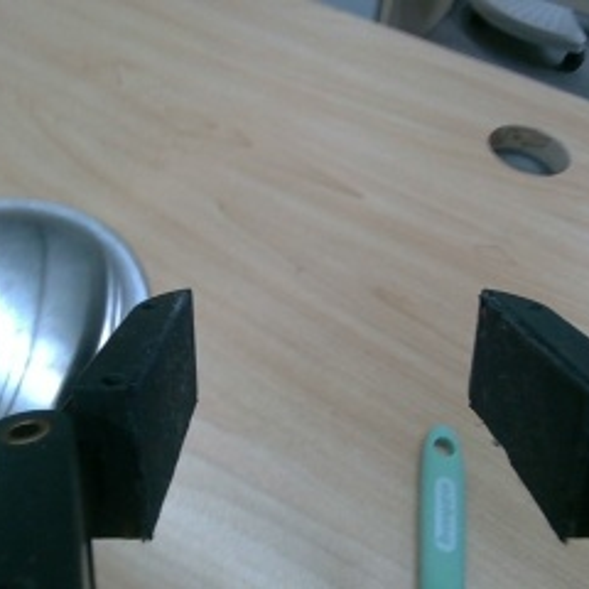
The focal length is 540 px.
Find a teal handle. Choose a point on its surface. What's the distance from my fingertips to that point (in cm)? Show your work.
Where the fingertips would meet: at (333, 325), depth: about 11.2 cm
Teal handle: at (442, 484), depth: about 18.6 cm
Ahead = object depth - fingertip depth = 18.6 - 11.2 = 7.4 cm
Right of the fingertips: about 4.4 cm
Down from the fingertips: about 6.0 cm
Straight-line distance = sqrt(ahead^2 + right^2 + down^2) = sqrt(7.4^2 + 4.4^2 + 6.0^2) = 10.5 cm
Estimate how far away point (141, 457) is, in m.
0.072
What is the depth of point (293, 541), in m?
0.174
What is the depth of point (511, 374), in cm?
8.8
